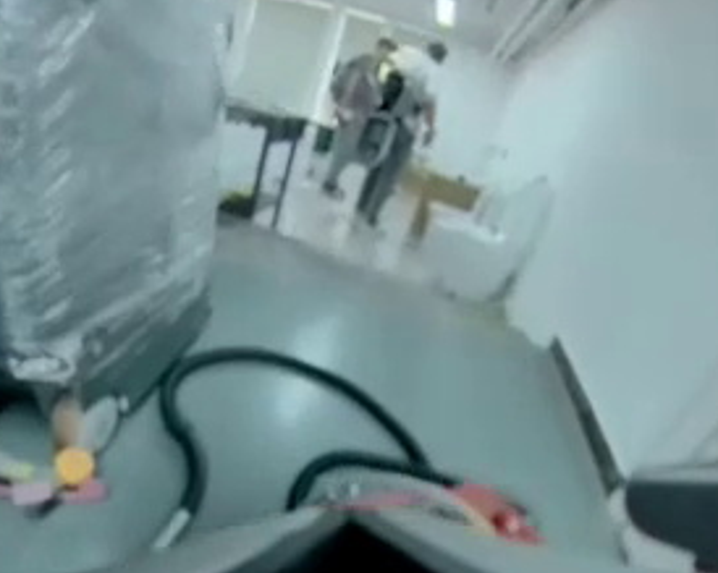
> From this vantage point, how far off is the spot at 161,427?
30.0 inches.
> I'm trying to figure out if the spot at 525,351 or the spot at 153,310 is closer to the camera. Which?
The spot at 153,310.
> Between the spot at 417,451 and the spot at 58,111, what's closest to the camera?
The spot at 58,111.
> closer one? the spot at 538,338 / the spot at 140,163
The spot at 140,163.
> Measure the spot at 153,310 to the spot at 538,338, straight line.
72.3 inches.
